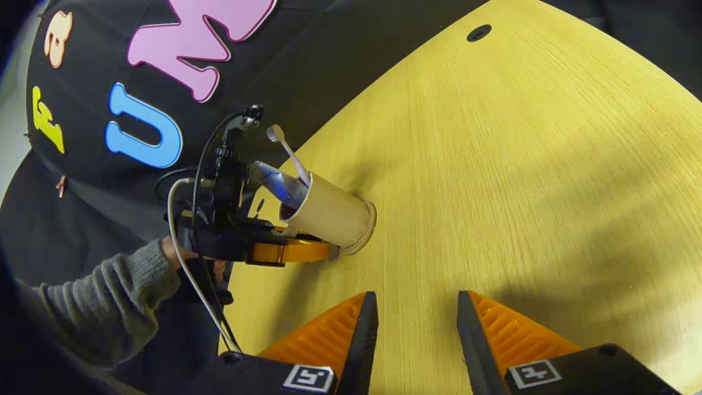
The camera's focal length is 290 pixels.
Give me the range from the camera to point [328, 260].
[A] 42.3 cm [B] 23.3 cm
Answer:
A
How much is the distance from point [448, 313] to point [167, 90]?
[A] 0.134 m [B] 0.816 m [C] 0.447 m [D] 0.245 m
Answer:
B
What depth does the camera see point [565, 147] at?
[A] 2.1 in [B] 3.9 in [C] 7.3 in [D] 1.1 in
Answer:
C
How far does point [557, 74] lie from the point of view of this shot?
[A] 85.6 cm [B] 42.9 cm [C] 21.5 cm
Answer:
C
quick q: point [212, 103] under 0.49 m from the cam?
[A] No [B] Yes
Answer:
A
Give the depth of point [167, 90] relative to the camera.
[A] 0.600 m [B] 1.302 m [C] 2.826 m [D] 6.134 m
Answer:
A
